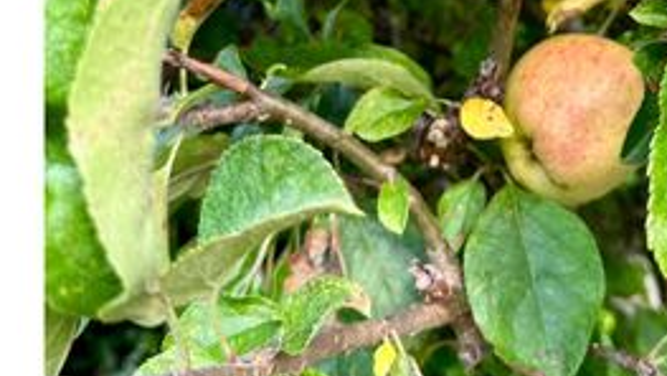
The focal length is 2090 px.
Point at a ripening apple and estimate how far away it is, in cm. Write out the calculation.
Pixel: (571, 118)
Edges: (556, 199), (587, 36)
Apparent size = √((587 - 556)² + (199 - 36)²) = 166 px
Actual size ≈ 6.3 cm
Distance from the camera = focal length × actual size / apparent size = 2090 × 6.3 / 166 = 79.3 cm
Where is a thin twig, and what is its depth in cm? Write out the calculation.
Pixel: (371, 166)
Edges: (168, 52), (483, 344)
Apparent size = √((483 - 168)² + (344 - 52)²) = 430 px
Actual size ≈ 16.5 cm
Distance from the camera = focal length × actual size / apparent size = 2090 × 16.5 / 430 = 80.2 cm
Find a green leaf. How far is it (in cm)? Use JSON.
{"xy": [133, 95], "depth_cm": 54.7}
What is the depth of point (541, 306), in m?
0.791
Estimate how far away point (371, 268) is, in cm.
82.2
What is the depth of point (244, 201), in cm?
62.9
